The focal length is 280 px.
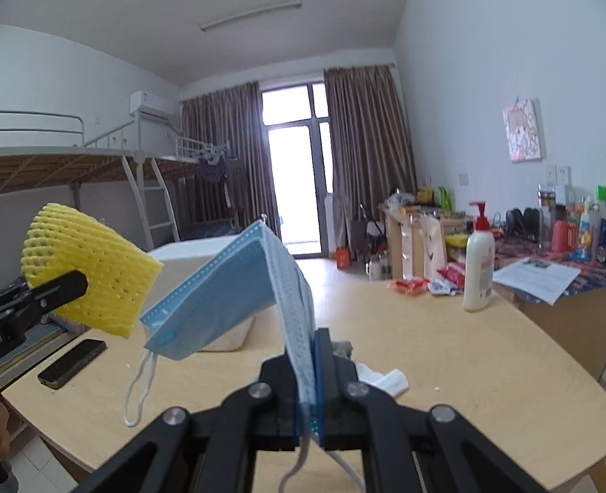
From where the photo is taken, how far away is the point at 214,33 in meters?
2.558

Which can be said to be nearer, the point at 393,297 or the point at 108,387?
the point at 108,387

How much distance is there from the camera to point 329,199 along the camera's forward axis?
3.910m

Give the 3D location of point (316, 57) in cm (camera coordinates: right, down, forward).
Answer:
(18.3, -280.8, 344.9)

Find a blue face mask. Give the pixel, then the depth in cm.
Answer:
(224, 285), 12.8 cm

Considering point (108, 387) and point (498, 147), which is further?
point (498, 147)

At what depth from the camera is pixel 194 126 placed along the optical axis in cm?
385.1

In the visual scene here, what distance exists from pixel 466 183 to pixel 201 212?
11.773 ft

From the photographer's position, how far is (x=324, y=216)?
3.965m

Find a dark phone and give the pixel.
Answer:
[72,363]

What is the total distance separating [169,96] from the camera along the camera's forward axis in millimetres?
3557

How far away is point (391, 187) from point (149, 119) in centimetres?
347.7

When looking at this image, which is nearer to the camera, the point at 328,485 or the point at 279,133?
the point at 328,485

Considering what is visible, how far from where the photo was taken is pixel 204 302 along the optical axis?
0.127 m

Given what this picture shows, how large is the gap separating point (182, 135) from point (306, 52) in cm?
228.6

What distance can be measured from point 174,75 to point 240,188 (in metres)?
2.186

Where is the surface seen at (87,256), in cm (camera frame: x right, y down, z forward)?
(-15.3, 0.4, 15.5)

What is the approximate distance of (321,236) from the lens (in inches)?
157.66

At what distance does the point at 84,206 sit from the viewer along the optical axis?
7.202 ft

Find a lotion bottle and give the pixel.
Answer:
(479, 267)
